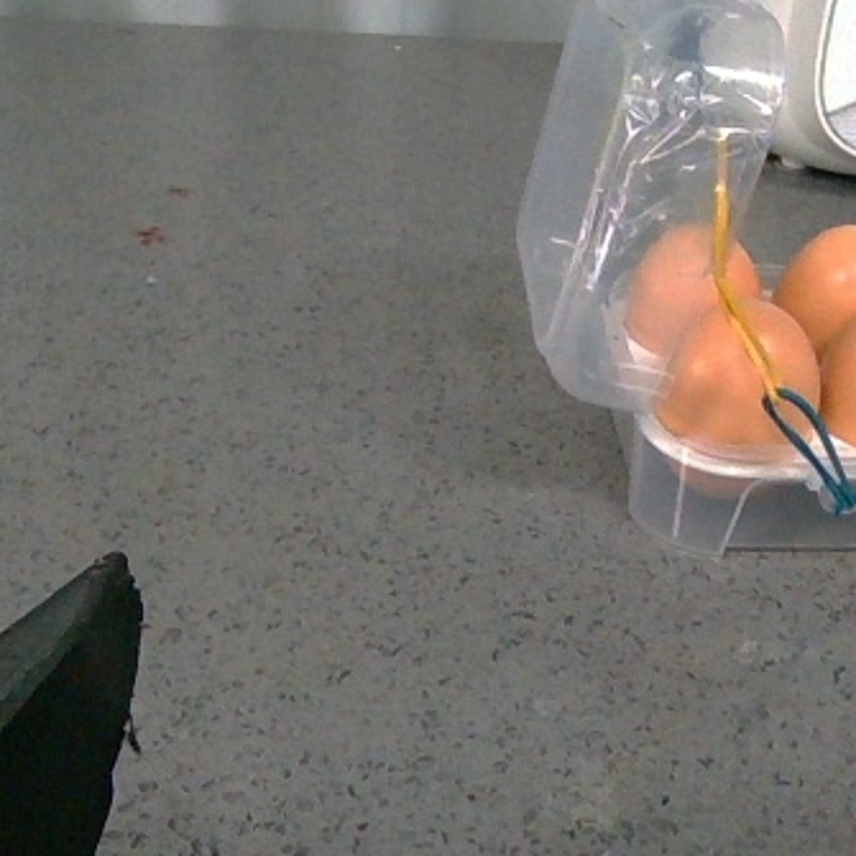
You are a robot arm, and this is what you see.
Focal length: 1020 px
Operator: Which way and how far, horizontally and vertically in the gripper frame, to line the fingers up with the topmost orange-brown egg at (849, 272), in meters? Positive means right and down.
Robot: [0.102, 0.050]
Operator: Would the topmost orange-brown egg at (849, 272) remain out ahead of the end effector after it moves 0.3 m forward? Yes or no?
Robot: no
